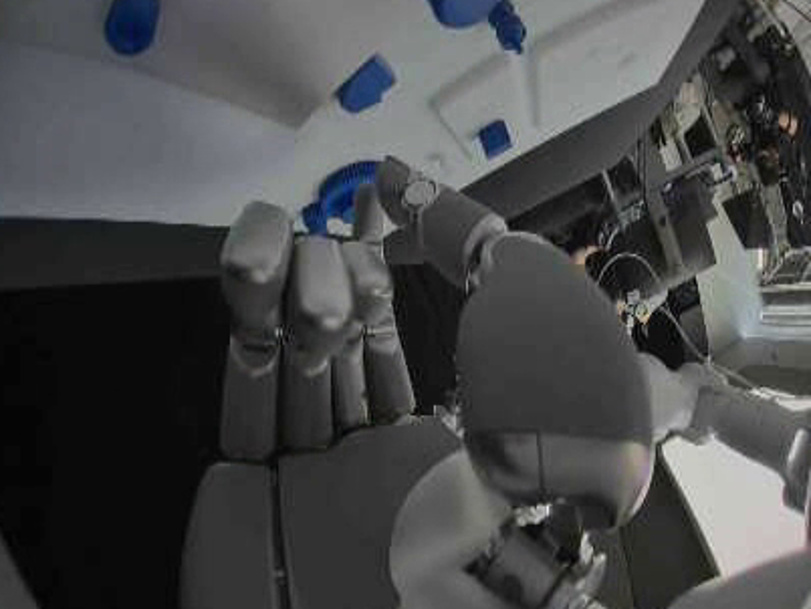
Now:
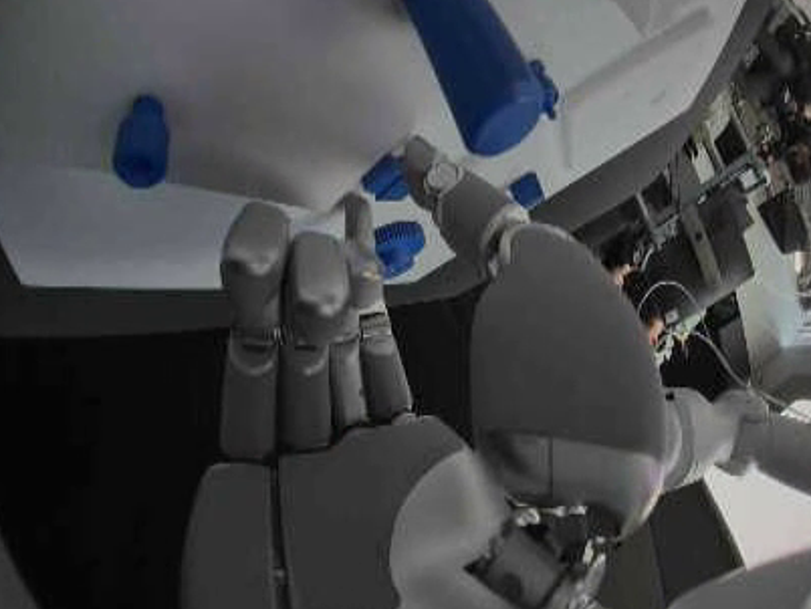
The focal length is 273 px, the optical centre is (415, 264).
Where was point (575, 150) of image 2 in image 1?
[544, 106]
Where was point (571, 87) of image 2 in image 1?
[539, 35]
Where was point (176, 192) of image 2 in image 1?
[152, 97]
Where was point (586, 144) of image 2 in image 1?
[553, 99]
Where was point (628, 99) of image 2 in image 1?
[595, 57]
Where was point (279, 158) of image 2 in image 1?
[257, 60]
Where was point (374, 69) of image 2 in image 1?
out of view
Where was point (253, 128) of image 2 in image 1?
[236, 22]
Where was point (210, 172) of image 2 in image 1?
[189, 68]
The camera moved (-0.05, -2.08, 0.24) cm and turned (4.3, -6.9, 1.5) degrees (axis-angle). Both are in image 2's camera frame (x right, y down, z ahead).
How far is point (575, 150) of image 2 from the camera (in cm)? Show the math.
In image 1: (544, 106)
Lens distortion: too large to triangulate
Depth ≈ 18.2 cm
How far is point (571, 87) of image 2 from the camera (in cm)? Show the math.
In image 1: (539, 35)
Lens distortion: too large to triangulate
Depth ≈ 12.2 cm
